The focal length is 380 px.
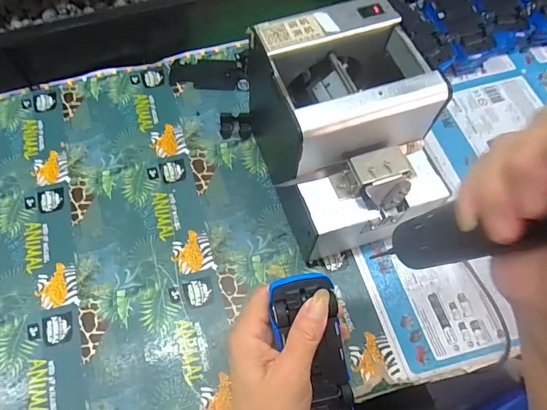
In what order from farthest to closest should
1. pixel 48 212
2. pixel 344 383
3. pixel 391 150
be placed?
1. pixel 48 212
2. pixel 391 150
3. pixel 344 383

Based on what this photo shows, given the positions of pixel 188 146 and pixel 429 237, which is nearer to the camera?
pixel 429 237

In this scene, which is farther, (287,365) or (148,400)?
(148,400)

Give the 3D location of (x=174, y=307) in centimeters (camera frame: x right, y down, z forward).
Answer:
(-9.8, 10.1, 36.2)

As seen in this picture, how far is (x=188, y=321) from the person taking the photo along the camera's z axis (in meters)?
0.358

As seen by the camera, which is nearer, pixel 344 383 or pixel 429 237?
pixel 429 237

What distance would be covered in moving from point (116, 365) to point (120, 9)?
1.421 feet

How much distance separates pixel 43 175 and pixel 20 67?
0.460 ft

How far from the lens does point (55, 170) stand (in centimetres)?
42.3

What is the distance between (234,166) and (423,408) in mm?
396

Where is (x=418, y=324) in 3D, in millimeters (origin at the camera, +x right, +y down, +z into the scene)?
(136, 114, 370)

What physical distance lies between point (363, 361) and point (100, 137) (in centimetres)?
38.1

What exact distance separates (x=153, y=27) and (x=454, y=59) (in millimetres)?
447

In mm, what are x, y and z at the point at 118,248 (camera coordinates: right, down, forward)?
(-165, 46, 386)

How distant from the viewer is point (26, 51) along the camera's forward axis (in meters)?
0.444

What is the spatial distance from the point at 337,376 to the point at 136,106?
380mm

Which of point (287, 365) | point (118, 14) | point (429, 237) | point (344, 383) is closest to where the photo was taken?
point (429, 237)

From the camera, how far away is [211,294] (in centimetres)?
37.1

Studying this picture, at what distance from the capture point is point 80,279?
0.370 meters

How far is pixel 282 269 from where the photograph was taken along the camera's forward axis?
384mm

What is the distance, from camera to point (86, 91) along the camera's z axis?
47.4cm

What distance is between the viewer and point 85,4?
48.5cm

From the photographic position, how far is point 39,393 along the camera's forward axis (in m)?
0.322
